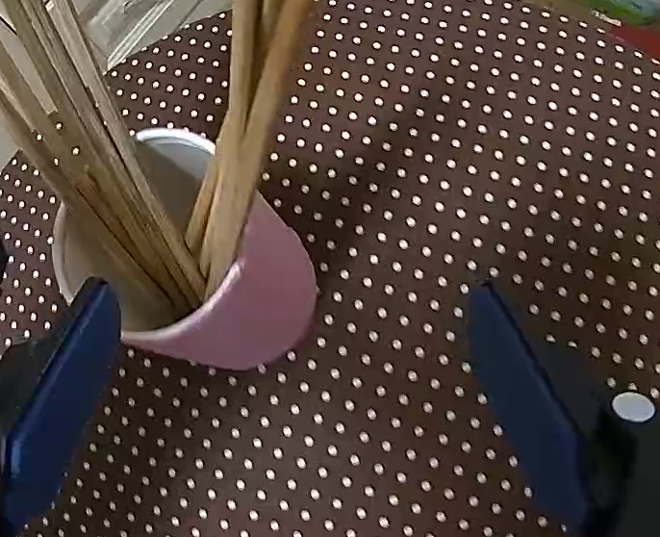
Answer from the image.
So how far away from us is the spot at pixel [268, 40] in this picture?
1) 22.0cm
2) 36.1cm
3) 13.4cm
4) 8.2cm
3
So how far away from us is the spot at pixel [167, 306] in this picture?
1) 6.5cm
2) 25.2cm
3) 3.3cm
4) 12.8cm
2
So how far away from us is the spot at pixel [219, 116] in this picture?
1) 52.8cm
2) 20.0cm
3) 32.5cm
3
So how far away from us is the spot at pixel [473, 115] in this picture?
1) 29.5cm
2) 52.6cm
1
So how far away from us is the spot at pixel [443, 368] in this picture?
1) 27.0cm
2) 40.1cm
1
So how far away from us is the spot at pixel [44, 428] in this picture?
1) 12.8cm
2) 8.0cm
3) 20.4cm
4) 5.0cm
2
